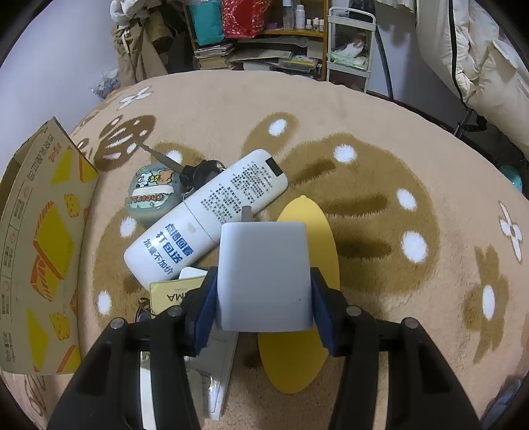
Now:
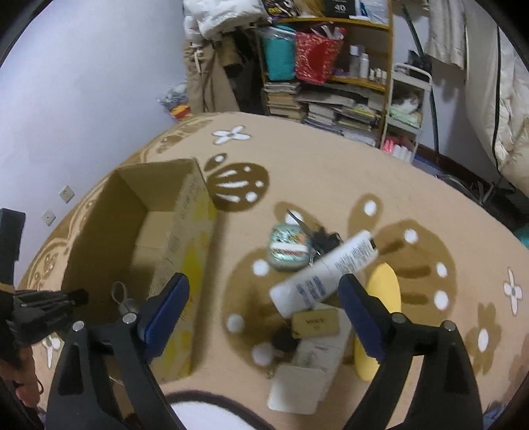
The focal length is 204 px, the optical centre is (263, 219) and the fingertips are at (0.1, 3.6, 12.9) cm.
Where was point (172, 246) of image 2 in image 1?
[15, 210]
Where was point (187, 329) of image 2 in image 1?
[60, 312]
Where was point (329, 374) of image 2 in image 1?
[216, 383]
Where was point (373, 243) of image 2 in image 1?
[275, 167]
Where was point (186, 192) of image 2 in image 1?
[36, 151]
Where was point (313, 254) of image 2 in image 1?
[184, 195]
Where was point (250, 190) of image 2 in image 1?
[133, 141]
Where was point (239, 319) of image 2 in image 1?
[107, 296]
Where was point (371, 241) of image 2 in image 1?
[272, 164]
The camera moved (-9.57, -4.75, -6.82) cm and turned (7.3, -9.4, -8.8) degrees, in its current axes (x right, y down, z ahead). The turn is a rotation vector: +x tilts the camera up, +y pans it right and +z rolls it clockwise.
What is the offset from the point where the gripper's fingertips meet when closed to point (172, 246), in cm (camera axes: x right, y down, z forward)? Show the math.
Match in image 1: (15, 210)
Lens distortion: too large to triangulate
Depth ≈ 16.3 cm
Right of the camera ≈ -7.9 cm
Down from the camera ≈ 2.3 cm
Offset = (right, down, depth) - fingertips = (-7.9, 2.3, 16.3) - (0.1, 3.6, 12.9) = (-8.0, -1.3, 3.4) cm
Between the fingers? no
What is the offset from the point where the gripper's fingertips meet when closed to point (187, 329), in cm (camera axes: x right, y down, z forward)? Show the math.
Match in image 1: (60, 312)
Lens distortion: too large to triangulate
Depth ≈ 18.4 cm
Right of the camera ≈ -8.2 cm
Down from the camera ≈ 11.7 cm
Offset = (right, down, depth) - fingertips = (-8.2, 11.7, 18.4) - (0.1, 3.6, 12.9) = (-8.3, 8.1, 5.5) cm
Between the fingers? no
